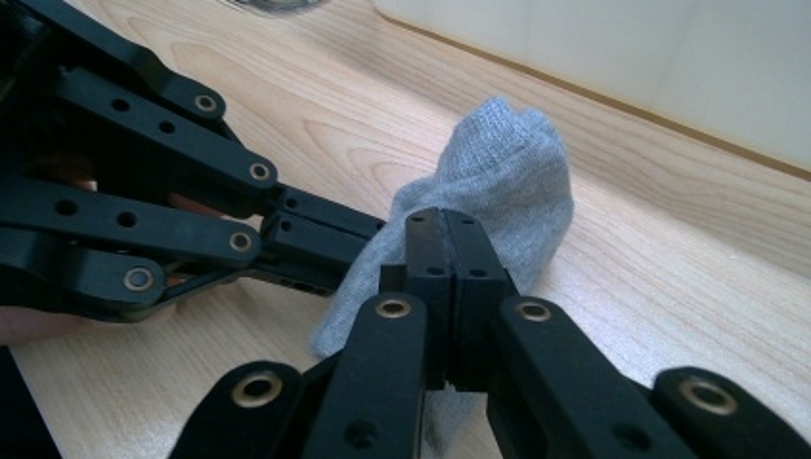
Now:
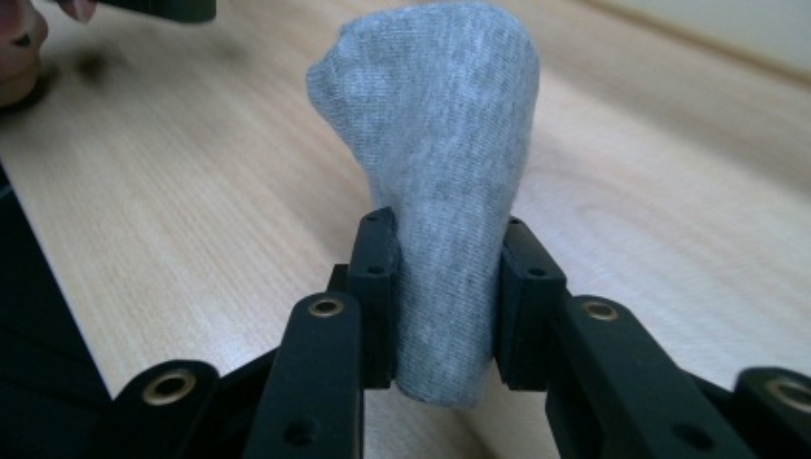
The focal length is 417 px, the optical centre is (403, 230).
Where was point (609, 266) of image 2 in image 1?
hidden
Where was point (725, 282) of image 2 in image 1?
[589, 279]
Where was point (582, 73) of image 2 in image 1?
hidden
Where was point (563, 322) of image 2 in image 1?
on the gripper
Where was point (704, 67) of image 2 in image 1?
[576, 107]
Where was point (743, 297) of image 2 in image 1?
[602, 291]
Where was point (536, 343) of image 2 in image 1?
on the gripper
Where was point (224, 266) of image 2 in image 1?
hidden
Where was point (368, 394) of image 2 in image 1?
hidden
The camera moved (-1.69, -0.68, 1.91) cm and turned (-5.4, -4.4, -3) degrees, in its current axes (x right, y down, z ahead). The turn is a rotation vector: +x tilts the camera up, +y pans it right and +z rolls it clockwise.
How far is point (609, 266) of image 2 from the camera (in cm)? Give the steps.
Match in image 1: hidden, so can't triangulate
Estimated depth ~ 11.6 cm
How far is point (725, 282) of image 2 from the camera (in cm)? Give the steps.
Match in image 1: (589, 279)
Lens distortion: small
Without the rotation = (589, 279) rotated by (5.4, 4.4, 3) degrees = (625, 251)
Disparity in x = 625 - 725 = -100 px
Pixels from centre = 625 - 403 = 222 px
Depth = (focal length * move right - pixels from centre * move ahead) / disparity = (417 * (-1.69) - 222 * 1.91) / (-100) = (-704.73 - 424.02) / (-100) = -1128.75 / (-100) = 11.3 cm
